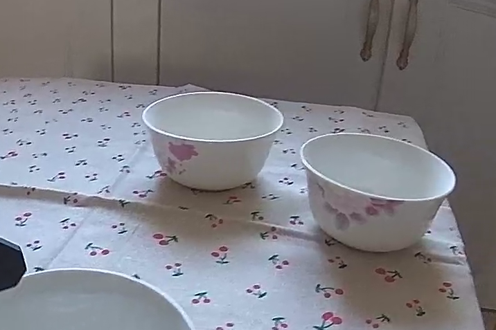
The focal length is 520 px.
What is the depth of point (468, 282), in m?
0.313
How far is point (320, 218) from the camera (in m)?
0.343
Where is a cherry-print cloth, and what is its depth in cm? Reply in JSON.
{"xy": [287, 307], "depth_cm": 29.6}
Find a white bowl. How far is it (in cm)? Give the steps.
Location: (195, 158)
Endpoints: (152, 141), (271, 141)
Apparent size = 271 − 152 = 119 px
Actual size ≈ 9.0 cm
Distance = focal length × actual size ÷ apparent size = 520 × 9.0 ÷ 119 = 39.3 cm
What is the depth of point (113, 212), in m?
0.379
